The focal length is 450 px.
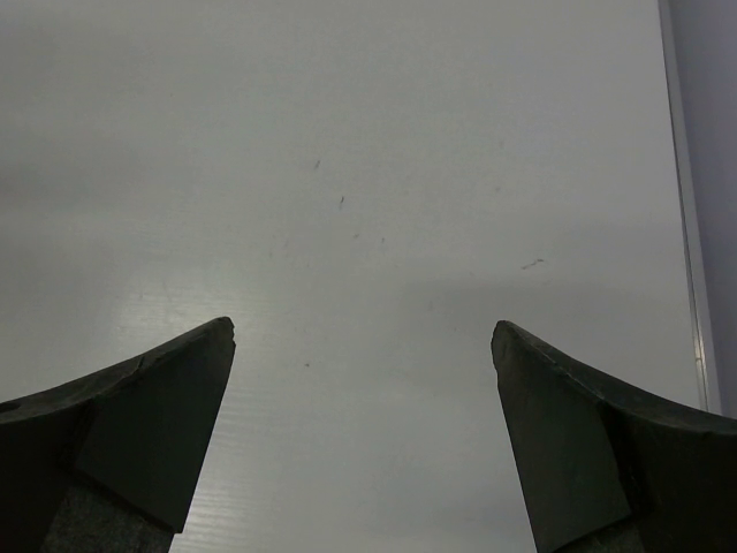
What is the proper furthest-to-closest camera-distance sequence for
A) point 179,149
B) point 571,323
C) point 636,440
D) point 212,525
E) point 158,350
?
point 179,149, point 571,323, point 212,525, point 158,350, point 636,440

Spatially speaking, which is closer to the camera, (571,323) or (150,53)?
(571,323)

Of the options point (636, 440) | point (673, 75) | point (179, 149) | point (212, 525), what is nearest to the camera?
point (636, 440)

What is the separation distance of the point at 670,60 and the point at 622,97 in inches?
2.94

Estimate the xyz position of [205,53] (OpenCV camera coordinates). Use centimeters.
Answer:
(-14.1, -18.0, 36.6)

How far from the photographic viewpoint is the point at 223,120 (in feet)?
1.16

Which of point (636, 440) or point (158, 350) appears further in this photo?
point (158, 350)

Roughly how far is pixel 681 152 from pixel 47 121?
0.51 m

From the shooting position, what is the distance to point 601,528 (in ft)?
0.25

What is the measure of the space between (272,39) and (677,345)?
393mm

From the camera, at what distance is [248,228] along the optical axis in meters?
0.33

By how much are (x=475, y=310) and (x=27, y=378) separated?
309mm

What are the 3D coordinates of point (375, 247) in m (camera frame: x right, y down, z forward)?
(-0.001, -0.020, 0.332)

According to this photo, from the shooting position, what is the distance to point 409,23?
1.247 feet

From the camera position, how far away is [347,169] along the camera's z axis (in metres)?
0.35

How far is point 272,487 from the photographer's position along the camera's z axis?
29.0cm

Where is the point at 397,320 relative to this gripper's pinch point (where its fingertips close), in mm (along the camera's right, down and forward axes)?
(19, 14, 170)

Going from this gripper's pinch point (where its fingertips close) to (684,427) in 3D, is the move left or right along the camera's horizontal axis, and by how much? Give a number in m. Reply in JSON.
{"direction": "right", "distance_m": 0.049}

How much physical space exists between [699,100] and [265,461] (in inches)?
17.90

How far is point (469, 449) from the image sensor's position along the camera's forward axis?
0.985 ft

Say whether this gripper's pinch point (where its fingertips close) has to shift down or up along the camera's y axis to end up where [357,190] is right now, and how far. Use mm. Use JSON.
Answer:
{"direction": "up", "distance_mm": 81}

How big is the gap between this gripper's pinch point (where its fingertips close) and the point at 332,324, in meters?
0.17

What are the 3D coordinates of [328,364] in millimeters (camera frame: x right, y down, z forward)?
(-34, 62, 310)

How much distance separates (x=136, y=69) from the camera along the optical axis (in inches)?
14.20

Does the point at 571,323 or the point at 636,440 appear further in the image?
the point at 571,323

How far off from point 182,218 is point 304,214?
90 mm

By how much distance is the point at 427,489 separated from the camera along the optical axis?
0.963 feet
